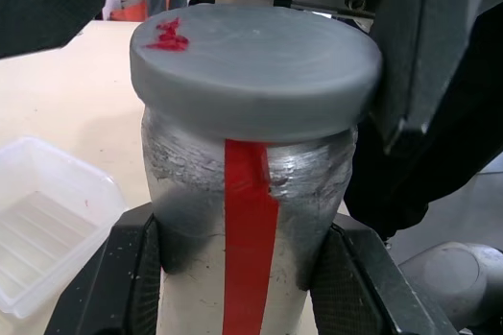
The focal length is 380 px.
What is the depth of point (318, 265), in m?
0.088
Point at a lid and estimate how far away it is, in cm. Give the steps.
Position in the image: (250, 73)
Edges: (131, 66), (377, 80)
Size in the image = sqrt((377 - 131)**2 + (80 - 66)**2) = 246 px
Actual size ~ 4.2 cm
Depth = focal length * actual size / size in the image = 380 * 4.2 / 246 = 6.5 cm
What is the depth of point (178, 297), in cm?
9.2
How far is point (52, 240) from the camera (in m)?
0.271
